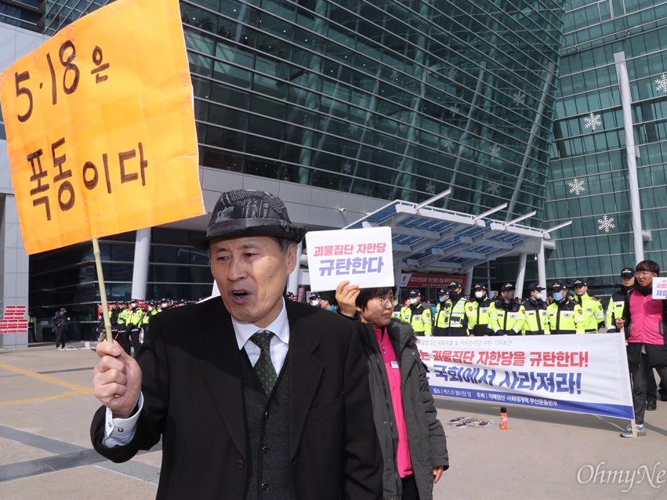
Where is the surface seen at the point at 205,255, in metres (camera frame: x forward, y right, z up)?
(32.18, -7.52, -0.35)

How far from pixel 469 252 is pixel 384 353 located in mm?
35164

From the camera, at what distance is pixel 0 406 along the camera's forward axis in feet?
31.6

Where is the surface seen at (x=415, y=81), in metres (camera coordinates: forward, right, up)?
(33.56, 4.99, 10.25)

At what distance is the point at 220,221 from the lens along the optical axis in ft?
6.20

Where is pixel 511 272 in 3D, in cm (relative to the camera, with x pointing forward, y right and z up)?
(5047, 1614, -203)

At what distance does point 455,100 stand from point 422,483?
118ft

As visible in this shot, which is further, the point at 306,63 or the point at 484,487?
the point at 306,63

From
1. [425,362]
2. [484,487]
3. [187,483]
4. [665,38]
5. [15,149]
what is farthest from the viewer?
[665,38]

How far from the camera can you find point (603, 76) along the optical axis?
159 ft

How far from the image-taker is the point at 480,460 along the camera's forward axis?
6177mm

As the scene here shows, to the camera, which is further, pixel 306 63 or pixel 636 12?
pixel 636 12

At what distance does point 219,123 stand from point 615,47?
38.7m

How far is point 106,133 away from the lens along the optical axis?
6.80 feet

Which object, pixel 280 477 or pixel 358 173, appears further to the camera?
pixel 358 173

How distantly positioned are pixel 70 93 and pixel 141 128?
391mm

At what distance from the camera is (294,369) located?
1.89m

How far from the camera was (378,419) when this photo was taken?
10.3 ft

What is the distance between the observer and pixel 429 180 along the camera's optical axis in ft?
119

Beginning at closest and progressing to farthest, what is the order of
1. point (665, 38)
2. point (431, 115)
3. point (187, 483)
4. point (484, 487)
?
point (187, 483), point (484, 487), point (431, 115), point (665, 38)

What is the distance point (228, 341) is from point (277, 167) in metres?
26.7

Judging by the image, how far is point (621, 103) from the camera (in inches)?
1861

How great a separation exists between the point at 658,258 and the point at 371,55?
98.8 feet
